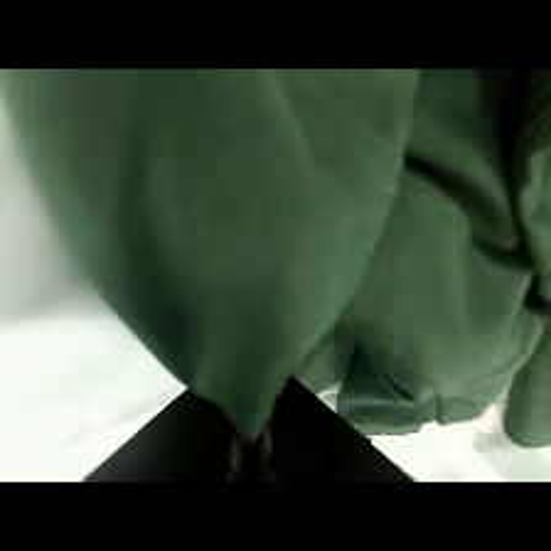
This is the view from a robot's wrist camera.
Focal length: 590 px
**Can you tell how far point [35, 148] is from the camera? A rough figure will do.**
Somewhere near 12 cm.

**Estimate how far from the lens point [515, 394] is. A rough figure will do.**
I'd estimate 27 cm.

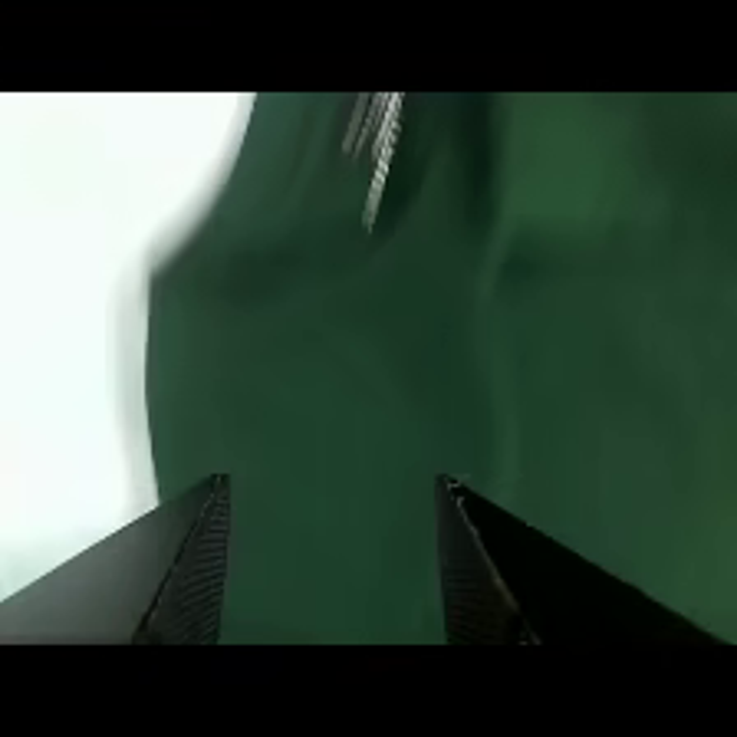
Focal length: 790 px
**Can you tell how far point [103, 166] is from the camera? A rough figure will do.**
Somewhere near 25 cm.

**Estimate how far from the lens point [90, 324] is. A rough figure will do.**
I'd estimate 26 cm.

